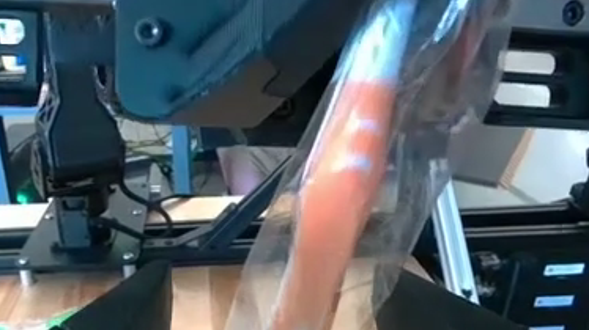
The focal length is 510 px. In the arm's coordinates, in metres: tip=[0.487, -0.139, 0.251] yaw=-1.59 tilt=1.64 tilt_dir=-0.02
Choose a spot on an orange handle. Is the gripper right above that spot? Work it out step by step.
Orange handle: at (340, 201)
Spot straight below the gripper: (272, 294)
Error right in the picture ~ 0.007 m
Error up in the picture ~ -0.023 m (measured in the arm's xy plane; from this camera angle, the point appears above the landing spot)
Picture right, in the arm's axes = (cos(yaw), sin(yaw)) = (cos(-1.59), sin(-1.59)) = (-0.019, -1.000)
Picture up, in the arm's axes = (-sin(yaw), cos(yaw)) = (1.000, -0.019)
Move = error right * picture right + error up * picture up = 0.007 * (-0.019, -1.000) + (-0.023) * (1.000, -0.019) = (-0.023, -0.007) m
Target = tip + move = (0.487, -0.139) + (-0.023, -0.007) = (0.464, -0.146) m
Distance to move = sqrt((-0.023)**2 + (-0.007)**2) = 0.024 m
Lined up (within 0.02 m)? 0.024 >= 0.02, so no
